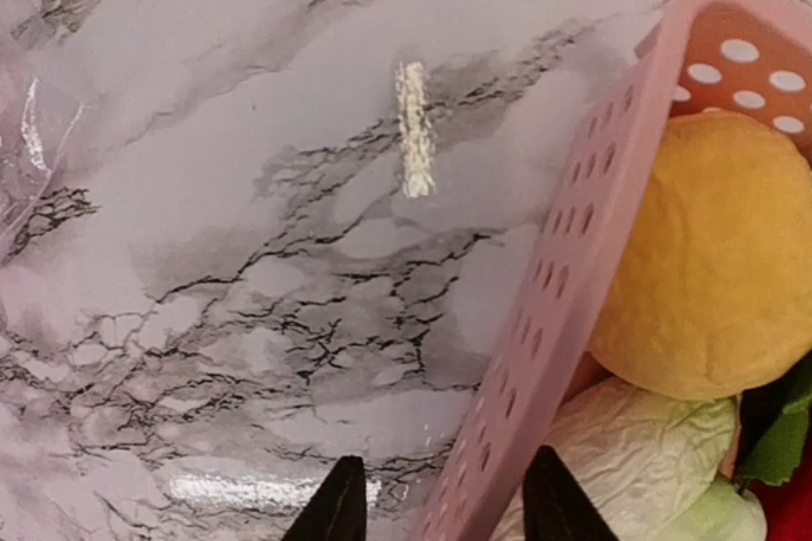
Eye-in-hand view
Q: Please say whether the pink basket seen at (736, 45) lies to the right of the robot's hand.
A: Yep
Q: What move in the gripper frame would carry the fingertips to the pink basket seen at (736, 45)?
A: 6.4 cm to the right, 8.8 cm up, 3.1 cm forward
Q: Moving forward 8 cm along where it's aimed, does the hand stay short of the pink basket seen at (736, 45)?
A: Nope
